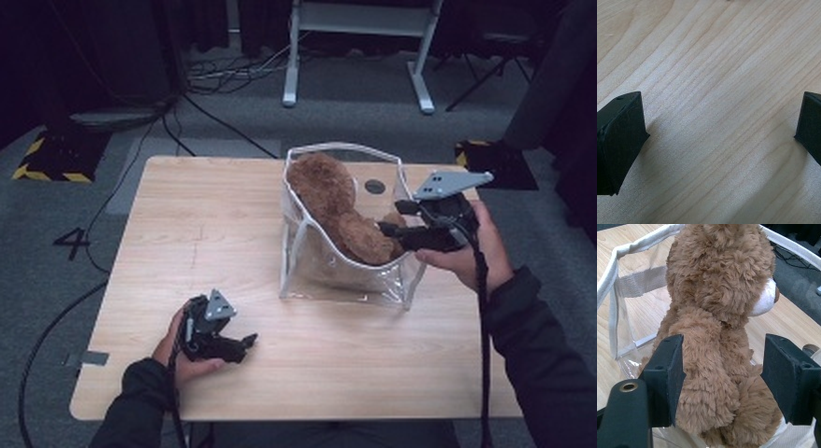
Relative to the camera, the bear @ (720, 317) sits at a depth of 0.195 metres.
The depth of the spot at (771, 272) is 0.210 metres.
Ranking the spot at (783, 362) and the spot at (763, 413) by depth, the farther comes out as the spot at (763, 413).
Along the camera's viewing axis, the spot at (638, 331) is 0.360 metres out.
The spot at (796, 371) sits 0.074 metres from the camera.
